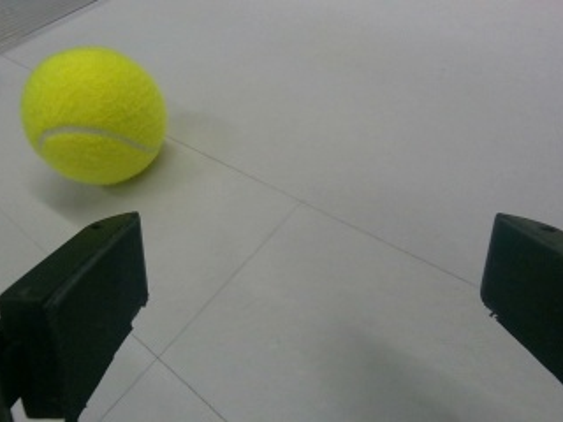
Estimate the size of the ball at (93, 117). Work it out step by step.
Actual size ≈ 6.3 cm
Edges: (93, 48), (93, 183)
Apparent size = 183 − 48 = 135 px
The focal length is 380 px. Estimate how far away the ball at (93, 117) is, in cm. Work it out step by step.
Depth = focal length × actual size / apparent size = 380 × 6.3 / 135 = 17.7 cm
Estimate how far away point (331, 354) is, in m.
0.137
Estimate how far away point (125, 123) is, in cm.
17.3
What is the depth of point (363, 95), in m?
0.235
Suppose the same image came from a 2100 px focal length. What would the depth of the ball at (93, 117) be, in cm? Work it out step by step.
Depth = focal length × actual size / apparent size = 2100 × 6.3 / 135 = 98.0 cm
